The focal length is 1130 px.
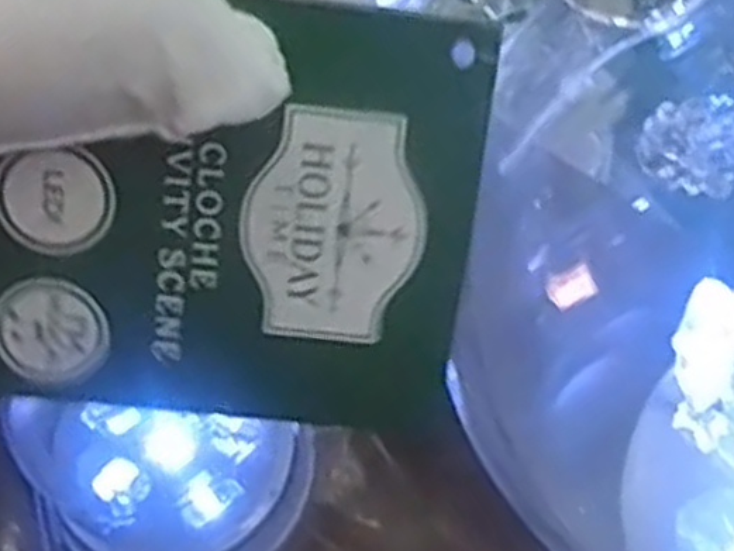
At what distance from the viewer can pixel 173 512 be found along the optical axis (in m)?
0.619

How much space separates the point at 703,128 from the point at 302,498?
0.443 metres

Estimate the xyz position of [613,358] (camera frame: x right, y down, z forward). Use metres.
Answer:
(0.066, 0.022, 0.298)

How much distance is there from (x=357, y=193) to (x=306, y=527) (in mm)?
499

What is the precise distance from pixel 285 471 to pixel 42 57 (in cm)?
50.7

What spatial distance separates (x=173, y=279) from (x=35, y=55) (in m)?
0.041

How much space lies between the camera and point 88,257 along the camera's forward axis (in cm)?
16.3

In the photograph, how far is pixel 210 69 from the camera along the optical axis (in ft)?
0.466

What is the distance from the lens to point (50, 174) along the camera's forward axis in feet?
0.519

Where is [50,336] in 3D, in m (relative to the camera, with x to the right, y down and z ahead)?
(-0.047, 0.009, 0.168)

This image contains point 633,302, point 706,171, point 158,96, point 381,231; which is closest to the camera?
point 158,96

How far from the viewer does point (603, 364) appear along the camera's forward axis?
29.9cm

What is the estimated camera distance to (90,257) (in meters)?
0.163

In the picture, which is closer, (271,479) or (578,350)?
(578,350)

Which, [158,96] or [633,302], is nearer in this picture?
[158,96]

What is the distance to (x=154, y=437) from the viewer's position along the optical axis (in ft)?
2.073

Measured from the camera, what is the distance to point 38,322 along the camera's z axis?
0.547 ft

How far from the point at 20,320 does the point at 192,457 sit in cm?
46.9

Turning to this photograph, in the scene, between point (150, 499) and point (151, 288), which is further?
point (150, 499)

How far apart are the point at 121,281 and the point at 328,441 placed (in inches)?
18.73

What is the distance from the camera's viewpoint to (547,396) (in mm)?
302

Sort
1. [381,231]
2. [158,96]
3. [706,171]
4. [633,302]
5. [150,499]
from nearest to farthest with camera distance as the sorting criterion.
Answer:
[158,96] → [381,231] → [706,171] → [633,302] → [150,499]

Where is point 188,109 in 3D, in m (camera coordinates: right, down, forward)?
(-0.022, -0.021, 0.142)
